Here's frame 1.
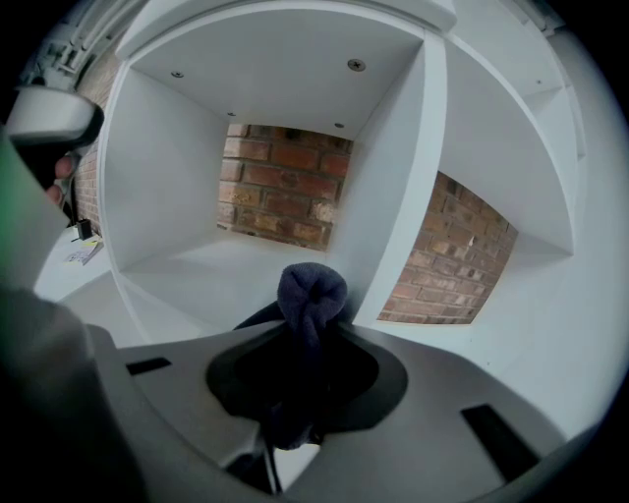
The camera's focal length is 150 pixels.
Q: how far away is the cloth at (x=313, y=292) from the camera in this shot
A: 10 centimeters
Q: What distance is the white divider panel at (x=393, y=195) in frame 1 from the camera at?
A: 7 centimeters
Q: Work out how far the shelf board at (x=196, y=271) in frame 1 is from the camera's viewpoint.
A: 16 centimeters
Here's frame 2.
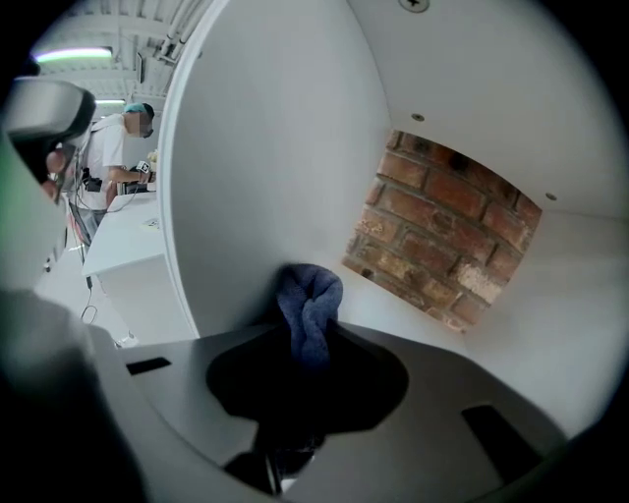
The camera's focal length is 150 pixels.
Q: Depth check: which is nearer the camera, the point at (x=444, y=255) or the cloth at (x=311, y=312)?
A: the cloth at (x=311, y=312)
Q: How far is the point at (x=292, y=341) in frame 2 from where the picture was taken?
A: 9 centimeters
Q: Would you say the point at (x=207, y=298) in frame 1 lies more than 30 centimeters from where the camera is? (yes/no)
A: no
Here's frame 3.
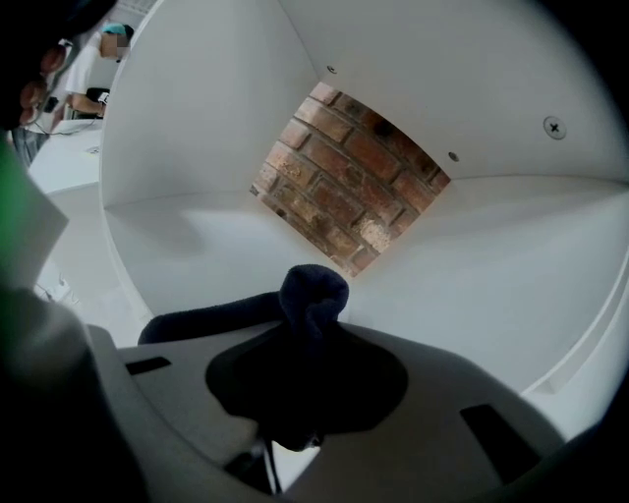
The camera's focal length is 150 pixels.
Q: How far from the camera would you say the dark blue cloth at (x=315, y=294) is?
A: 10 centimeters
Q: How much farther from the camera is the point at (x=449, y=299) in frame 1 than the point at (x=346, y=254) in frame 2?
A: 11 centimeters
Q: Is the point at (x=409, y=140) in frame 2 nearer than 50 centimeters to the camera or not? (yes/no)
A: yes
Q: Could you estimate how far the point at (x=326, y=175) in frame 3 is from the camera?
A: 29 centimeters
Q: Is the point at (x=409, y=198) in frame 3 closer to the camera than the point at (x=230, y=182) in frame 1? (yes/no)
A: yes
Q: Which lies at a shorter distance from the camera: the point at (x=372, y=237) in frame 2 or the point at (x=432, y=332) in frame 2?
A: the point at (x=432, y=332) in frame 2
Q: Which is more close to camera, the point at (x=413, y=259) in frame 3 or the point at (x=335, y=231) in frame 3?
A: the point at (x=413, y=259) in frame 3
